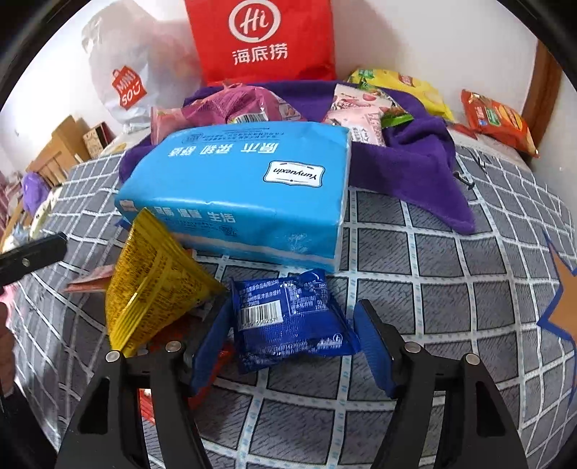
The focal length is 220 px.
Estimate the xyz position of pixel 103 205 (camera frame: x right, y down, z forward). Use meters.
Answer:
(-0.245, -0.052, 0.206)

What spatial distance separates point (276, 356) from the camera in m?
0.096

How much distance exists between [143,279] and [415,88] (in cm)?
41.8

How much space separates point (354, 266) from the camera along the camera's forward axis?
0.135 metres

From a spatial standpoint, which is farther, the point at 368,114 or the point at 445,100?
the point at 445,100

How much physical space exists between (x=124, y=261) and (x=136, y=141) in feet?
1.260

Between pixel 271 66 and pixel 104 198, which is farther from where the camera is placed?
pixel 271 66

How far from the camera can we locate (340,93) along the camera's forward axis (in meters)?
0.211

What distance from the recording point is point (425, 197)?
149 mm

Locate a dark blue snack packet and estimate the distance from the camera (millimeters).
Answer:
(288, 321), 104 millimeters

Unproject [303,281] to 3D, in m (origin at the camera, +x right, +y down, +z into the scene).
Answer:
(0.006, 0.019, 0.117)

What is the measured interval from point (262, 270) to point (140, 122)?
463 millimetres

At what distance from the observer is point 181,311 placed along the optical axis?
10.4 cm

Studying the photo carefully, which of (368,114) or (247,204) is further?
(368,114)

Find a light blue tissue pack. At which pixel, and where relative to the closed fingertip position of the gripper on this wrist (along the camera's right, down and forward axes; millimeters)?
(245, 188), offset (-23, -64, -29)

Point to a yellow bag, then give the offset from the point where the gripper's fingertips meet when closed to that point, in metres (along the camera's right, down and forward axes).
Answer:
(404, 87), offset (0.176, -0.289, 0.124)

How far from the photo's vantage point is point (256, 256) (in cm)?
13.5

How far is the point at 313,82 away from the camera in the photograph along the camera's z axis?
270 mm

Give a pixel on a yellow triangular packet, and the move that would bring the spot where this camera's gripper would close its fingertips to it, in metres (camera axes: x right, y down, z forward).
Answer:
[152, 278], offset (-0.065, -0.022, -0.044)

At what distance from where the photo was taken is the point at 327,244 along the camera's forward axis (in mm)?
101

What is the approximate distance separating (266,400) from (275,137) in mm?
144

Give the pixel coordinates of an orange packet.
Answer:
(498, 119)
